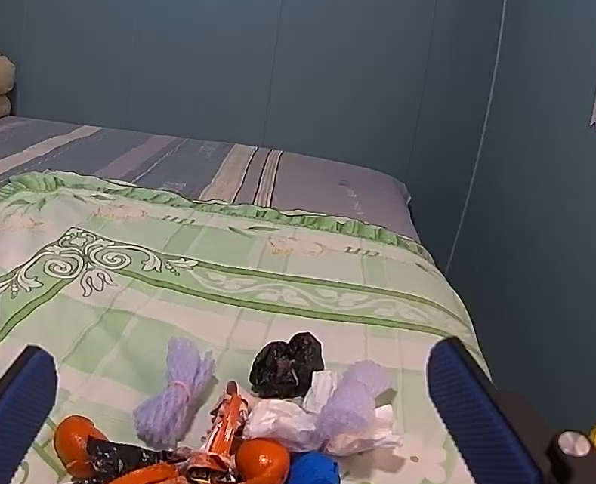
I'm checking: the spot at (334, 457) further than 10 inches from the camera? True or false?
True

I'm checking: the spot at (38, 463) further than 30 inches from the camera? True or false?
False

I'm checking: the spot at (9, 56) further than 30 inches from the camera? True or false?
True

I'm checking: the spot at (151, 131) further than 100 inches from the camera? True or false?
False

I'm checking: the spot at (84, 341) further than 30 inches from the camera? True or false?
False

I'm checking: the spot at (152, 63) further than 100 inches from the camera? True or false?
False

